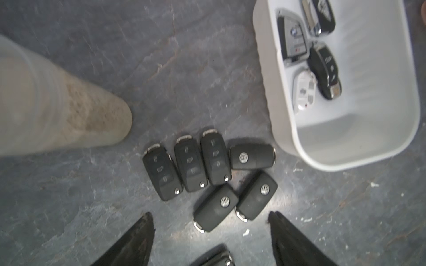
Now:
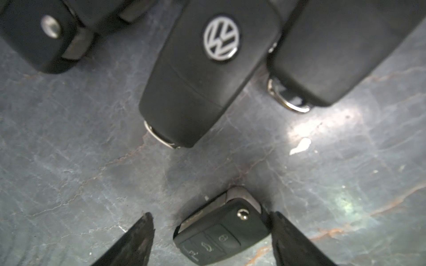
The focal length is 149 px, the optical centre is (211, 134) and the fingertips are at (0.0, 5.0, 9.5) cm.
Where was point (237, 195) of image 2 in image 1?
[224, 254]
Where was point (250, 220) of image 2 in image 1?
out of view
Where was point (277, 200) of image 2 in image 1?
[238, 259]
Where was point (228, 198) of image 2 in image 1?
[221, 256]
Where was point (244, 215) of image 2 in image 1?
[228, 265]
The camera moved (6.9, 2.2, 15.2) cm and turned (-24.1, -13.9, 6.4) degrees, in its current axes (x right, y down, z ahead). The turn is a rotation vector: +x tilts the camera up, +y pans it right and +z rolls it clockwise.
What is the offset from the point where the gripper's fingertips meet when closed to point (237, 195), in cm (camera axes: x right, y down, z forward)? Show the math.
Same point in image 1: (224, 254)
Lens distortion: small
Without the rotation = (224, 254) rotated by (24.1, 13.9, -6.4) degrees = (264, 173)
Shift in x = 264 − 237 = 27 px
Pixels from centre = 264 − 211 = 53 px
Depth = (focal length × move right − pixels from centre × move ahead) ÷ shift = (149 × 6.9 − 53 × 15.2) ÷ 27 = (1028.1 − 805.6) ÷ 27 = 222.5 ÷ 27 = 8.2 cm
Right of the camera ≈ 1.5 cm
Down from the camera ≈ 3.2 cm
From the fingertips = (right, down, depth) − fingertips = (1.5, 3.2, 8.2) − (0.0, 5.0, 9.5) = (1.5, -1.8, -1.3) cm
Would the fingertips close on that exact spot? no
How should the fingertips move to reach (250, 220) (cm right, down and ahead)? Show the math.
Same point in image 1: out of view, so can't triangulate
Estimated depth ≈ 8.1 cm
Right of the camera ≈ 2.1 cm
Down from the camera ≈ 4.4 cm
From the fingertips = (right, down, depth) − fingertips = (2.1, 4.4, 8.1) − (0.0, 5.0, 9.5) = (2.1, -0.6, -1.4) cm
Would the fingertips close on that exact spot? maybe
